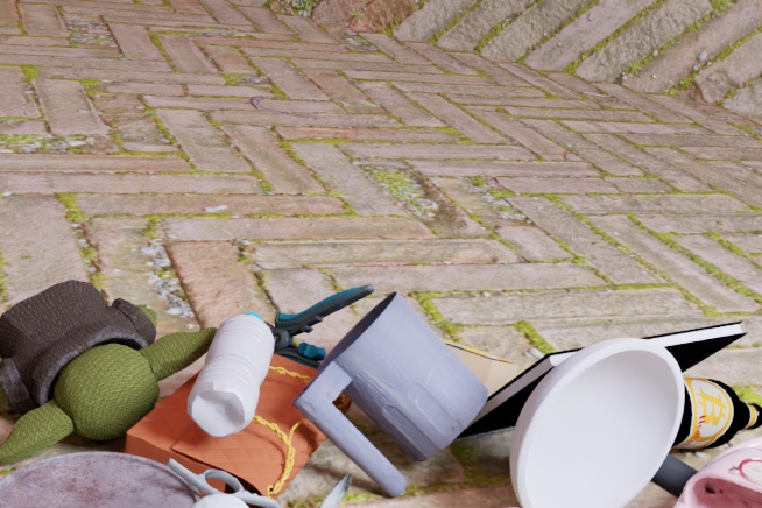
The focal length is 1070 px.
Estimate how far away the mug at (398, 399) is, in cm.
79.4
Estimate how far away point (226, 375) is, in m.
0.729
